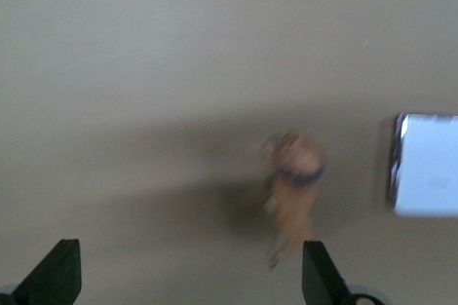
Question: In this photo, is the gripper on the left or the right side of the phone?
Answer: Left.

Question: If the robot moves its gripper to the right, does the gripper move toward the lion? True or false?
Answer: True.

